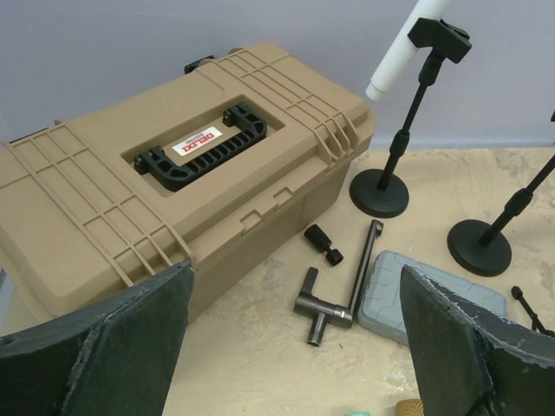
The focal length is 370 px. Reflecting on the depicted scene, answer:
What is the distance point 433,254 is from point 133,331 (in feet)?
1.91

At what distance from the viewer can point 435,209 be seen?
2.170 ft

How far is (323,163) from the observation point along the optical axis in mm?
454

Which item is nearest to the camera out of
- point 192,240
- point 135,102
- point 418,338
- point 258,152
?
point 418,338

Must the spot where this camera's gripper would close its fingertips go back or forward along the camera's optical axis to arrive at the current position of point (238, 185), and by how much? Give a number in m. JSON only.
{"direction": "forward", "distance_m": 0.241}

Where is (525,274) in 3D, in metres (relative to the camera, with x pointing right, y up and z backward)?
(0.417, -0.112, -0.583)

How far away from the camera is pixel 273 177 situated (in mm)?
416

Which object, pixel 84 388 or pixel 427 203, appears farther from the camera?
pixel 427 203

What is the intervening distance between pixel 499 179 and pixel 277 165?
548mm

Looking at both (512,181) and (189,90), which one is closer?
(189,90)

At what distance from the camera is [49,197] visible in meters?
0.36

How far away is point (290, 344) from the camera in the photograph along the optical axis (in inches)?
19.72

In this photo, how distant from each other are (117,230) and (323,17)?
17.15 inches

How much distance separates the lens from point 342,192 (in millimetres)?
673

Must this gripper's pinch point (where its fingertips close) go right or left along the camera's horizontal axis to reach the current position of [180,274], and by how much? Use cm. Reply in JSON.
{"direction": "left", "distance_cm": 4.2}

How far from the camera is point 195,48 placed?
1.943 feet

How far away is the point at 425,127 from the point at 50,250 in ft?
2.26

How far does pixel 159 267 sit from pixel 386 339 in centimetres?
33.2

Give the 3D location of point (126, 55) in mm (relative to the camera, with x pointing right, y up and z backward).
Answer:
(-228, 233, -592)

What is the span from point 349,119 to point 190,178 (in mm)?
218

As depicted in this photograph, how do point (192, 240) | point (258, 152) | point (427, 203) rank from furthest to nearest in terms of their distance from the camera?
point (427, 203)
point (258, 152)
point (192, 240)

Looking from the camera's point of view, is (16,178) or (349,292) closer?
(16,178)

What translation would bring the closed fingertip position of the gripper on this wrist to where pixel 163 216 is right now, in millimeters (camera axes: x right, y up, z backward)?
(-112, 18, -207)

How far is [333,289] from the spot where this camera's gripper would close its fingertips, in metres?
0.42

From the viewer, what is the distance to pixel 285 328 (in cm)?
51.5

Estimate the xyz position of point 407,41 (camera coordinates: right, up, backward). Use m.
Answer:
(0.157, 0.202, -0.436)

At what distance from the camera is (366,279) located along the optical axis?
1.839 ft
